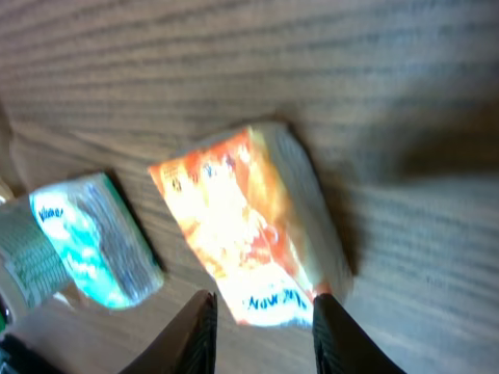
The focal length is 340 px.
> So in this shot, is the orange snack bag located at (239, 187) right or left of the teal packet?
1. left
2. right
2
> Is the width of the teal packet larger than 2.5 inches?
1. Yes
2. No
2
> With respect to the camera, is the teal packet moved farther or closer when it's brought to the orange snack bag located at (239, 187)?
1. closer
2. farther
1
